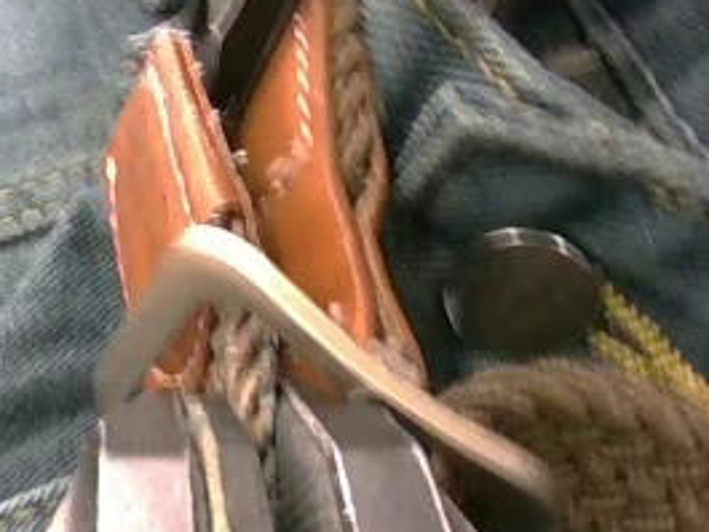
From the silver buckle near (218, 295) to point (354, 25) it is 3.3 centimeters.
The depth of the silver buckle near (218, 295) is 9.4 centimeters.
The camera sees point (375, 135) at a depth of 10.5 centimeters.
